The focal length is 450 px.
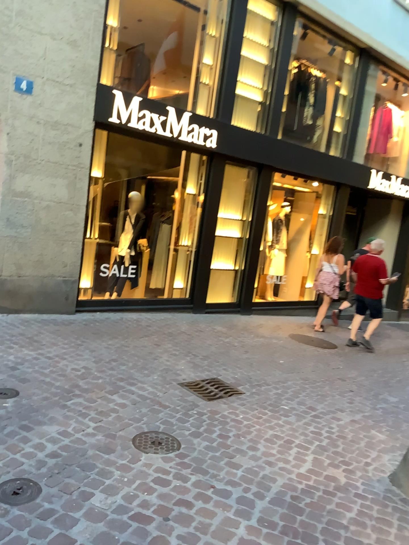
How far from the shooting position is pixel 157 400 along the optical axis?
3441 millimetres

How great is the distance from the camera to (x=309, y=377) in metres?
4.63

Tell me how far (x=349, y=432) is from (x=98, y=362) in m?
2.18

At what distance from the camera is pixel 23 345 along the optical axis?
411 cm

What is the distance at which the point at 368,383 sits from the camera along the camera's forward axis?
472cm

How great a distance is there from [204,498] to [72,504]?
62 centimetres

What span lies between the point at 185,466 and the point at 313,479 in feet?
2.40

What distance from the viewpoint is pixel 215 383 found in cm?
408

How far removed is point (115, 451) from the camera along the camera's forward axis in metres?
2.56

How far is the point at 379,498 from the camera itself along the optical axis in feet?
8.10

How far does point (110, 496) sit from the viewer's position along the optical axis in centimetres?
213

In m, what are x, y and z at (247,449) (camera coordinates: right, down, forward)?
(0.27, 1.15, 2.85)

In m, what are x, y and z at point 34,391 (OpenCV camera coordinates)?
(-1.19, 0.88, 3.17)

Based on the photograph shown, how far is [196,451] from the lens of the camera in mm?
2717

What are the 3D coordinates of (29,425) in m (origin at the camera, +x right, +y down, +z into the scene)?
(-1.03, 0.95, 2.69)
